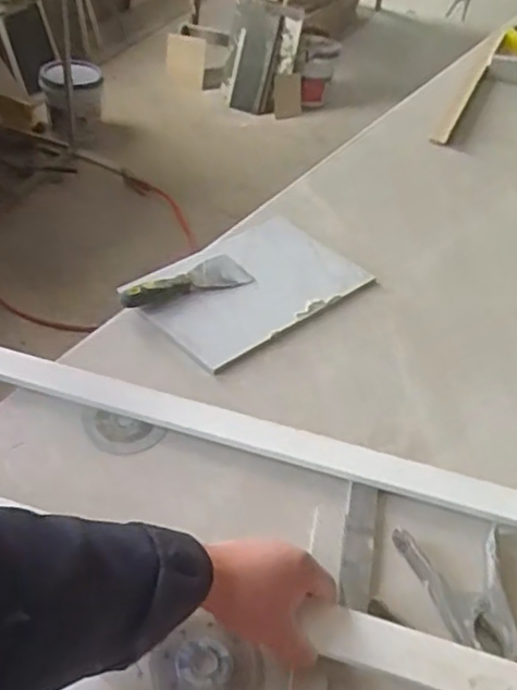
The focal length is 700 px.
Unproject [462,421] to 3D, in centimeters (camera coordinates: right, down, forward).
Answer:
(25.4, 9.6, 88.8)

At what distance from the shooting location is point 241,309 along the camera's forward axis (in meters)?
0.96

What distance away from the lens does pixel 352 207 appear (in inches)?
47.81

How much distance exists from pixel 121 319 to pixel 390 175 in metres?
0.60

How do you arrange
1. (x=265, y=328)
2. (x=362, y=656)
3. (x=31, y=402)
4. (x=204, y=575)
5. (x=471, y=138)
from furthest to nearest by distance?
(x=471, y=138), (x=265, y=328), (x=31, y=402), (x=362, y=656), (x=204, y=575)

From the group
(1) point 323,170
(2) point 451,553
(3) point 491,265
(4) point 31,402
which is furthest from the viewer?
(1) point 323,170

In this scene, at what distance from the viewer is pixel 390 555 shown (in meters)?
0.70

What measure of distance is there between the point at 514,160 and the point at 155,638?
3.761 ft

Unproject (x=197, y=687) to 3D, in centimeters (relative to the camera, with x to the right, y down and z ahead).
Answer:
(-5.2, 29.4, 59.4)

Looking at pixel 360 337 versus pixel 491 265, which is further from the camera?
pixel 491 265

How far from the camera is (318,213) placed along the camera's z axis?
1187 millimetres

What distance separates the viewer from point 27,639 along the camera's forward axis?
1.450 feet

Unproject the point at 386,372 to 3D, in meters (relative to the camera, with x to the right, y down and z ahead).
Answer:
(0.165, 0.036, 0.913)

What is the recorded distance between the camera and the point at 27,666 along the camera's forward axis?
1.470 feet

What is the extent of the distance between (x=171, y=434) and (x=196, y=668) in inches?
10.55

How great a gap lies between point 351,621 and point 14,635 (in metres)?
0.29

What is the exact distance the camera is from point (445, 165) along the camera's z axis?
4.315ft

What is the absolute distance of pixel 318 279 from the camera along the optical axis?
1027 mm

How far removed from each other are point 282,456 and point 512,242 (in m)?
0.59

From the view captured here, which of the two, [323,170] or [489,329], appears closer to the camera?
[489,329]

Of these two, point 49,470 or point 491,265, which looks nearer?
point 49,470

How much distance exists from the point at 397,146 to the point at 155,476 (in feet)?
2.85

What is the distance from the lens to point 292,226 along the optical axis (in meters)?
1.14
